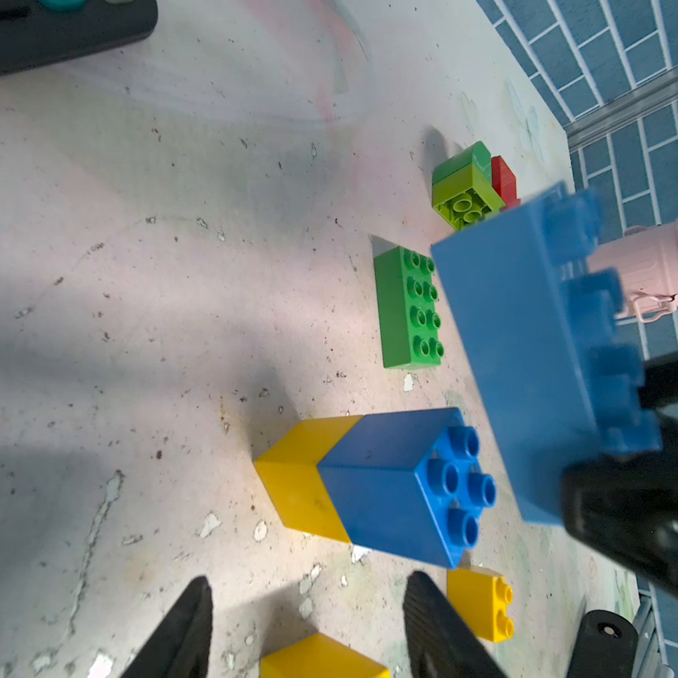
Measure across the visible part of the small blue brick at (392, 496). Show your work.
Actual size ~ 4.7 cm
Edges: (339, 516), (479, 466)
Size in the image = sqrt((479 - 339)**2 + (516 - 466)**2) = 149 px
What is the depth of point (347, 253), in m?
0.212
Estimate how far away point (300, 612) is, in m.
0.160
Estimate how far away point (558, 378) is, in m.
0.076
